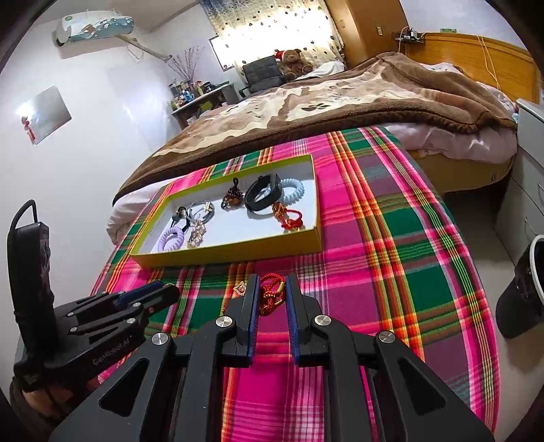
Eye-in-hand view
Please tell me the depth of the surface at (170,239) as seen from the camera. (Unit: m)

~0.307 m.

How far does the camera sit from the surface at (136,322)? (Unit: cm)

~11.0 cm.

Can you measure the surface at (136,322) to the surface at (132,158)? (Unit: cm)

~195.1 cm.

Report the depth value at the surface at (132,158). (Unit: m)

~1.516 m.

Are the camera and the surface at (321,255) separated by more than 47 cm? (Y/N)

N.

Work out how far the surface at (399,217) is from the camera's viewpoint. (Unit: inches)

~7.4 in.

